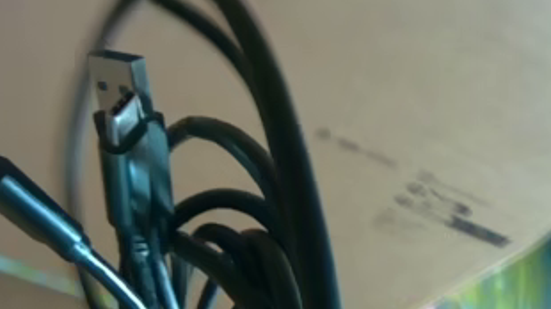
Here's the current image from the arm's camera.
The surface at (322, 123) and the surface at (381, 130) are 5 centimeters apart.
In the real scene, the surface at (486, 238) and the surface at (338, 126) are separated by 21 centimeters, point to point.
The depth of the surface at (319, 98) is 46 centimeters.
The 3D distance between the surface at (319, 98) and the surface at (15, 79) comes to 28 centimeters.
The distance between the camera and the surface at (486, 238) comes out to 56 centimeters.
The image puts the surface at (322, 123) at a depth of 49 centimeters.
